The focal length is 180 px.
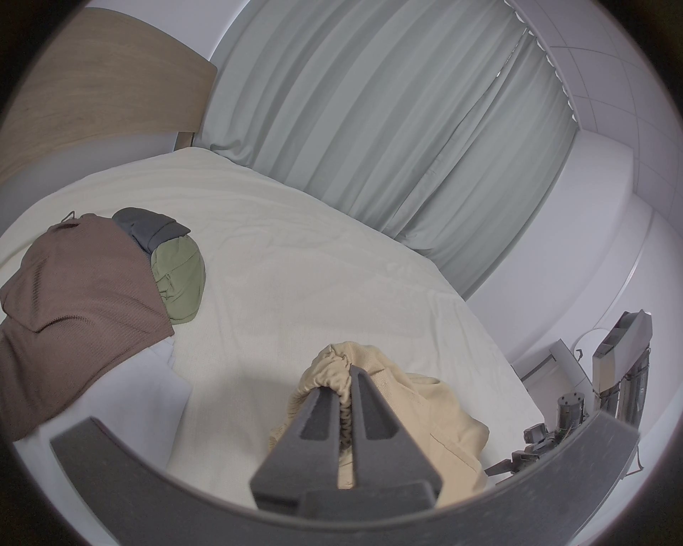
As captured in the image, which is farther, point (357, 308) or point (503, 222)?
point (503, 222)

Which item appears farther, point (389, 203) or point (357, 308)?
point (389, 203)

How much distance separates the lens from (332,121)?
0.859 meters

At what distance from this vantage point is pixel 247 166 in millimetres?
934

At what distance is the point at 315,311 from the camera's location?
1.165ft

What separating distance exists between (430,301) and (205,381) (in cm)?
78.6

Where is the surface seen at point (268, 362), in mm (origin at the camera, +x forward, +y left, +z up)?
(232, 101, -124)

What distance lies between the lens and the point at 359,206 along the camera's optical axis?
47.94 inches

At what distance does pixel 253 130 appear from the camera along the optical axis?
81.9 centimetres

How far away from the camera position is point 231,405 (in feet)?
0.538

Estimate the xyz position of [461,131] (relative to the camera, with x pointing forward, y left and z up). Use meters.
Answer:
(0.892, -0.791, 0.939)

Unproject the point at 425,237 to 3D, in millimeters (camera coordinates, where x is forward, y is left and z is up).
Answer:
(1378, -666, 289)

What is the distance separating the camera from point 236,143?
32.32 inches

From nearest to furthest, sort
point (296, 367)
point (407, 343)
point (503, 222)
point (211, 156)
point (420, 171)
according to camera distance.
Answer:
point (296, 367), point (407, 343), point (211, 156), point (420, 171), point (503, 222)

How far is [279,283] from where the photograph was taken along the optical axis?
0.364 metres

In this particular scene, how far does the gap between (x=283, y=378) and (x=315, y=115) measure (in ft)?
3.868

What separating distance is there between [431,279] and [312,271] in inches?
33.63

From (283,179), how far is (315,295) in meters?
0.930

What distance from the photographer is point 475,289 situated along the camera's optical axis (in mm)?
1797

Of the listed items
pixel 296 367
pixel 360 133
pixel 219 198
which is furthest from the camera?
pixel 360 133

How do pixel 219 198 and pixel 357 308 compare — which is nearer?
pixel 357 308

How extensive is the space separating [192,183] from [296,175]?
67.9 cm

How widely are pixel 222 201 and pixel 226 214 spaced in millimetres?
84
